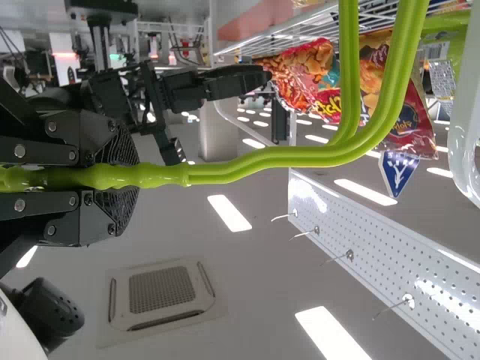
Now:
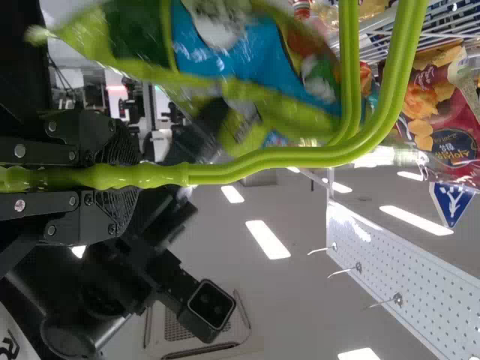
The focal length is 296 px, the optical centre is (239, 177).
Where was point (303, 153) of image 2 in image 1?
moved
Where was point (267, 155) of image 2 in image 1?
moved
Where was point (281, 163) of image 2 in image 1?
moved
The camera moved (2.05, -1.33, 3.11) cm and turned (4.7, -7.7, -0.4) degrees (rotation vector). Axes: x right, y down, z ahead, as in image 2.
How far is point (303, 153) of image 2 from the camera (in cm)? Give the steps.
Same point in image 1: it moved, so can't triangulate
Depth ≈ 13.5 cm
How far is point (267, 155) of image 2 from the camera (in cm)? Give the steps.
Same point in image 1: it moved, so can't triangulate
Depth ≈ 13.9 cm
